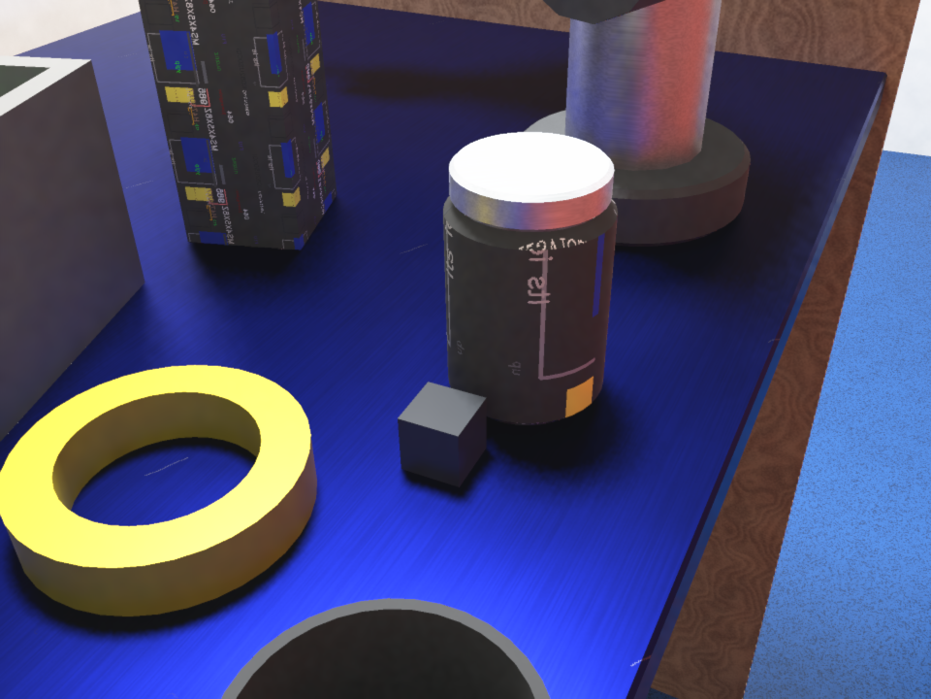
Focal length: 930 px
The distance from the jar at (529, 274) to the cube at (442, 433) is 6.9 cm.
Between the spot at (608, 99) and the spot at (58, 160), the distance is 28.2 cm.
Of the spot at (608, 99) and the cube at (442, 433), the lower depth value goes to the cube at (442, 433).
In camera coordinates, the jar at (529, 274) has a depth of 35.0 cm.
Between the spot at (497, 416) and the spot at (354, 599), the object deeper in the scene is the spot at (497, 416).
